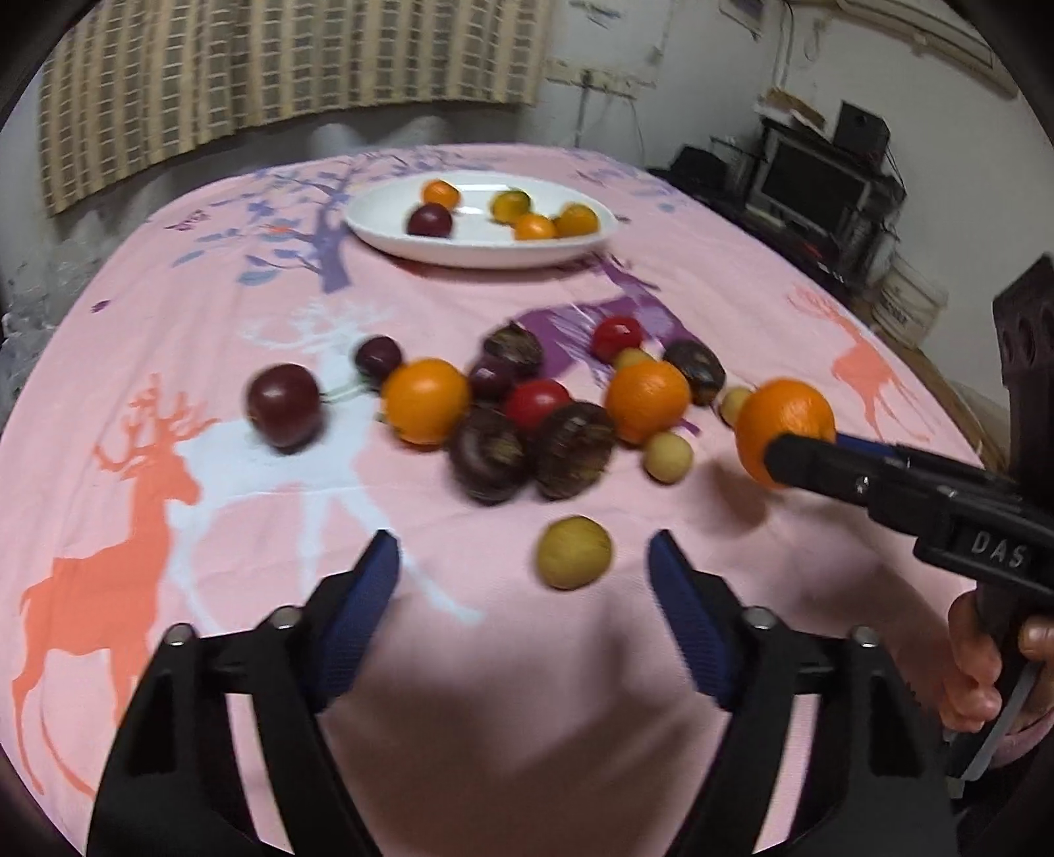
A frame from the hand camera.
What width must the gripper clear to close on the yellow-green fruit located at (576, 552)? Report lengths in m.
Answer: approximately 0.028 meters
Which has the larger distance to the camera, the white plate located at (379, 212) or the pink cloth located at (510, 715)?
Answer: the white plate
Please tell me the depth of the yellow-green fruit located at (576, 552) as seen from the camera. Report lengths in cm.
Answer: approximately 13.5 centimeters
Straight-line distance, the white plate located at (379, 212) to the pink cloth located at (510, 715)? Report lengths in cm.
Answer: approximately 40.9 centimeters
